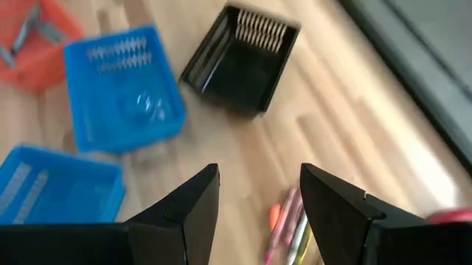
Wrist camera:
If the wrist turned the camera toward the blue basket at (127, 102), would it be turning left or right? Answer: left
Relative to the blue basket at (127, 102), is steering to the left a move away from or toward it? Answer: toward
Does a rightward nudge carry the orange basket at (38, 71) away from the centre or toward the centre of the image? Answer: toward the centre
